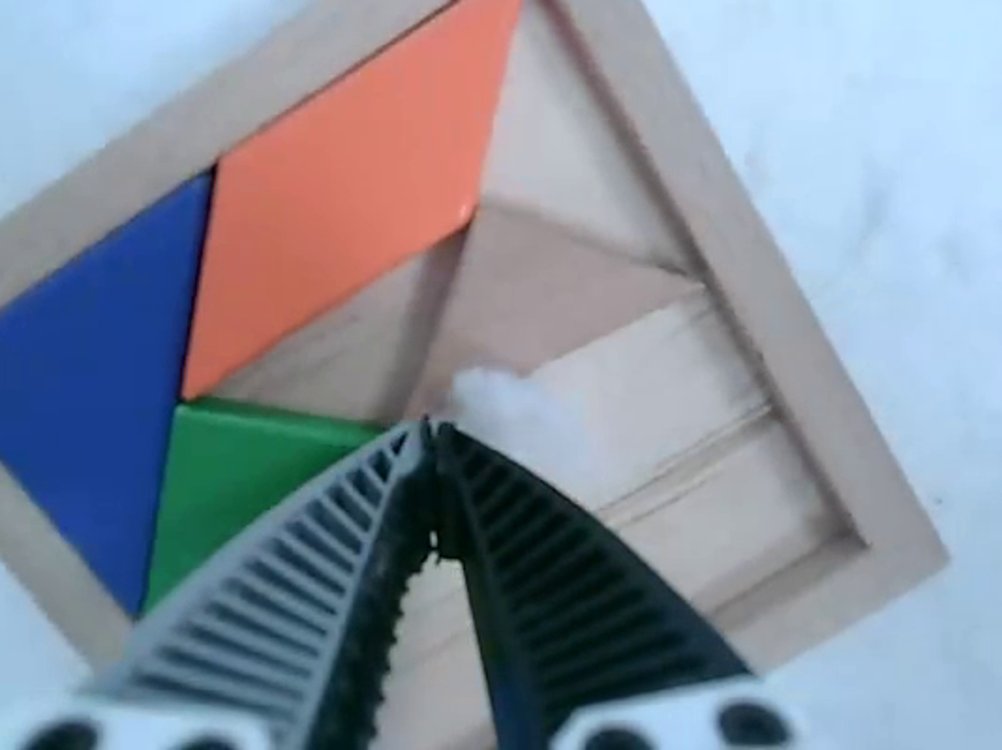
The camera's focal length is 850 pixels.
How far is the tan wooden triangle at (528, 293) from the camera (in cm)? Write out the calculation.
True size ≈ 2.6 cm
Edges: (486, 205), (557, 354)
Apparent size = √((557 − 486)² + (354 − 205)²) = 165 px
Distance from the camera = focal length × true size / apparent size = 850 × 2.6 / 165 = 13.4 cm
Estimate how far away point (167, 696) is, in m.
0.080
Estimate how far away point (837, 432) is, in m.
0.134
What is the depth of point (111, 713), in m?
0.075
